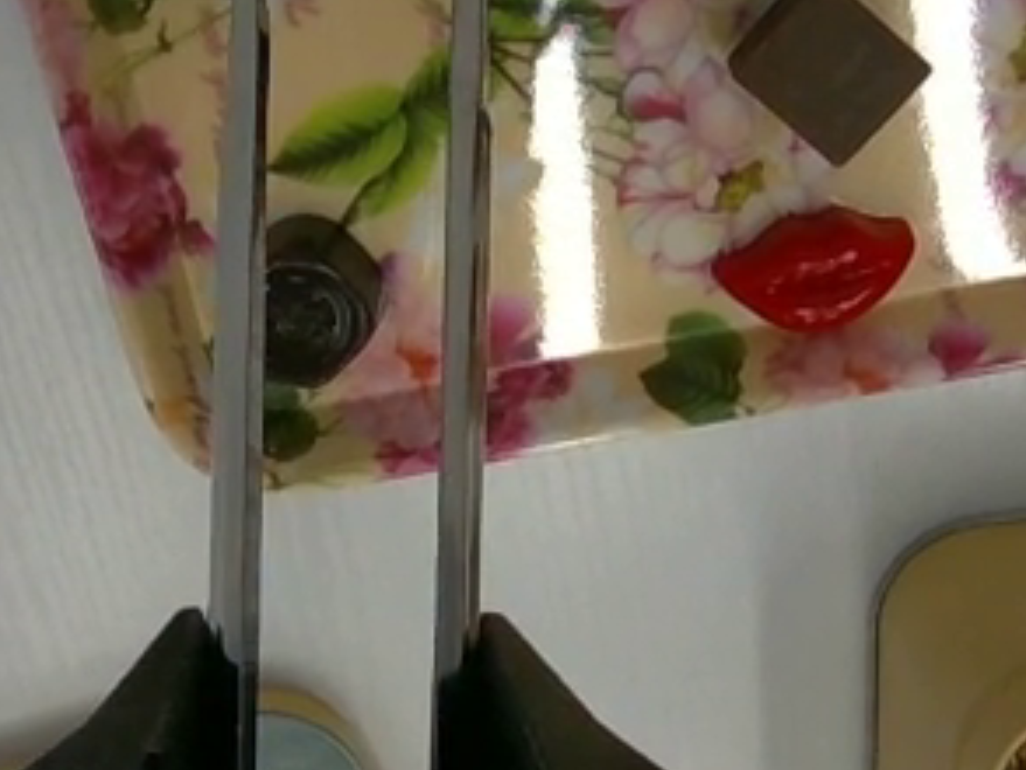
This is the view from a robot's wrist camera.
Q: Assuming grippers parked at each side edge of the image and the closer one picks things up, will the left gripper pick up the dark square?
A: no
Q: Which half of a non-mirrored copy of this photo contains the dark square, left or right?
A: right
